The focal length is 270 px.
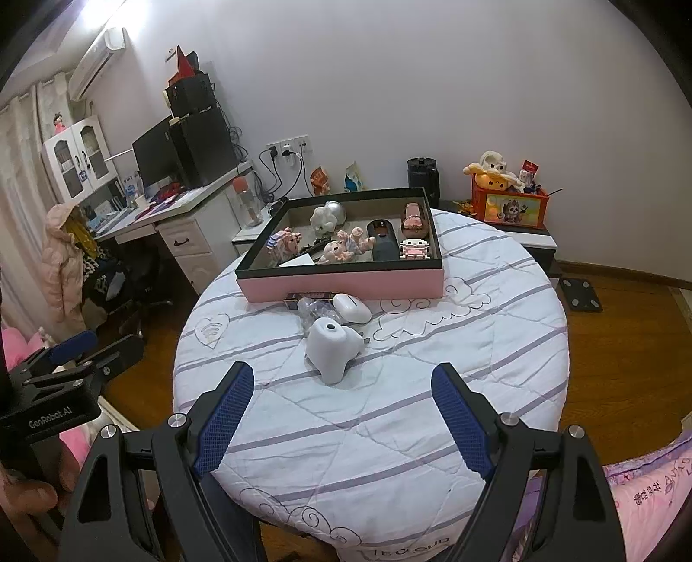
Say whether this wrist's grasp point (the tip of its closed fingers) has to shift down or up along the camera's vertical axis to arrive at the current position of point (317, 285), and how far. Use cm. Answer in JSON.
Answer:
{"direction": "up", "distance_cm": 5.0}

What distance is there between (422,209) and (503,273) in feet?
0.61

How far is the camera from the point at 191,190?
3.565ft

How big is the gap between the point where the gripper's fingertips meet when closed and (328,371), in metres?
0.14

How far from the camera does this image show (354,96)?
3.131 ft

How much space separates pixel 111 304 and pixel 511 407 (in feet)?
6.48

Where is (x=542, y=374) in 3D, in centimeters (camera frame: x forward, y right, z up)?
(21.2, 21.1, -8.1)

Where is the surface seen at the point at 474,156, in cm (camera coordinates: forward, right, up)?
(99.6, 61.3, 64.6)

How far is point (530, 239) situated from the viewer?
0.86m

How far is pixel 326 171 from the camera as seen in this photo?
49.43 inches

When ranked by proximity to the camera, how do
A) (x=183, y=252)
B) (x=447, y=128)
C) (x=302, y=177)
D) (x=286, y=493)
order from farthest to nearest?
1. (x=302, y=177)
2. (x=183, y=252)
3. (x=447, y=128)
4. (x=286, y=493)

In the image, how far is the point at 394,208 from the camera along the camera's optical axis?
0.48 metres

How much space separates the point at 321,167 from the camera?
1247 mm

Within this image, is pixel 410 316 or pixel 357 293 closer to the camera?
pixel 410 316

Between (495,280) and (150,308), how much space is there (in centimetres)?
223.9

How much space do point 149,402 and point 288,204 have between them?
4.553 feet

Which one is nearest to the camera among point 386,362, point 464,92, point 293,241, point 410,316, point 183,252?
point 386,362

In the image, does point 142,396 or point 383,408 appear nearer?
point 383,408

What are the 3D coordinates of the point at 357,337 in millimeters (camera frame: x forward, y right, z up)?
(274, 17, -43)

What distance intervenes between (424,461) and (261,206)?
57.12 inches

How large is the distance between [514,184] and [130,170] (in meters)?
2.54

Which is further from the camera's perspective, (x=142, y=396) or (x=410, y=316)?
(x=142, y=396)

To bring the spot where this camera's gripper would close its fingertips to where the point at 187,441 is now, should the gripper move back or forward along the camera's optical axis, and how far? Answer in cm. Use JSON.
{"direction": "back", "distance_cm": 6.7}

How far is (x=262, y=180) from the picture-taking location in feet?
4.47

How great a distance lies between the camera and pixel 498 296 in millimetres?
303

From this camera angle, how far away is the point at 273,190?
139.7 cm

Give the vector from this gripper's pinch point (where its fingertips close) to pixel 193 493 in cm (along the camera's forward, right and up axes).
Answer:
(-8.5, -3.7, -1.1)
